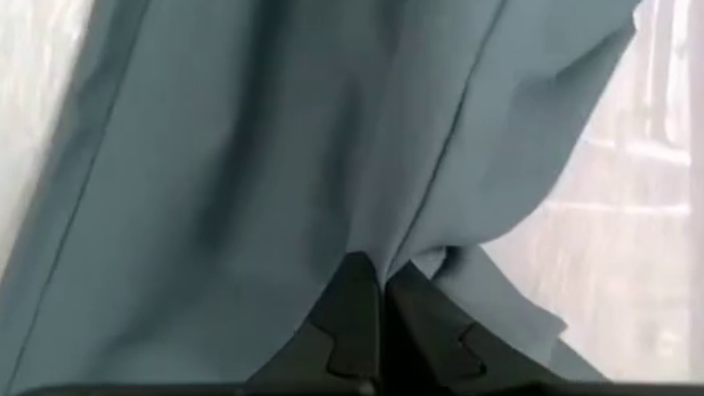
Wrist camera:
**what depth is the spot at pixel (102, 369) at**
I'd estimate 23 cm.

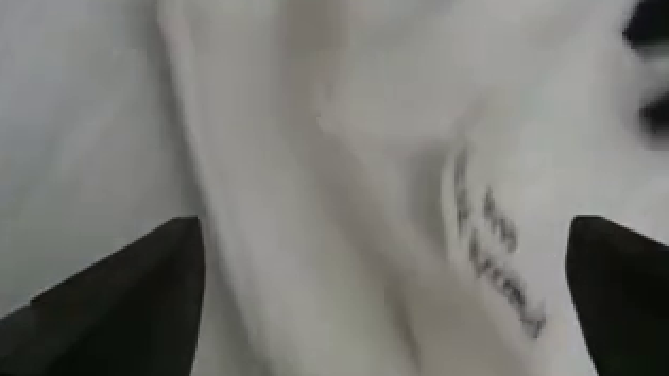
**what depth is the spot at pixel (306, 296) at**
I'd estimate 16 cm.

